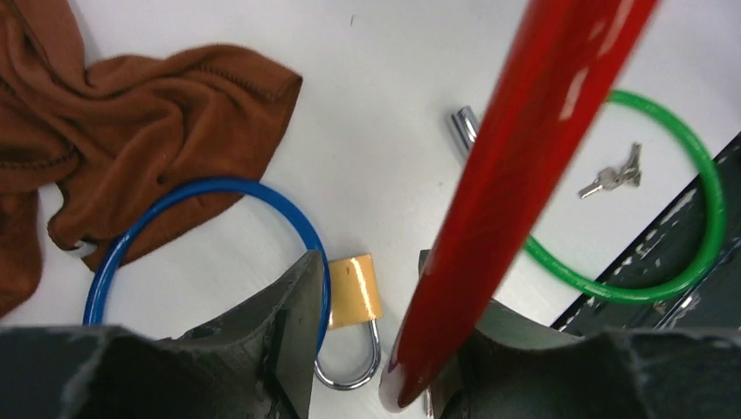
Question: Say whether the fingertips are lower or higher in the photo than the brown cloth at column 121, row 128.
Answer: lower

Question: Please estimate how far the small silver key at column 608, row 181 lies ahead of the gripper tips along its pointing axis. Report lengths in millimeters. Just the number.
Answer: 149

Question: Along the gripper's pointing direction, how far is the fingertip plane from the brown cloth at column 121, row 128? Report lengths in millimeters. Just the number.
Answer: 145

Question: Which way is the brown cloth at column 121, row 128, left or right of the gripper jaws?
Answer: left

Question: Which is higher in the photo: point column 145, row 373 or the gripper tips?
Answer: the gripper tips

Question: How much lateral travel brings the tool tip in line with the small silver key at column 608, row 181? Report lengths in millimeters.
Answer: right: 208

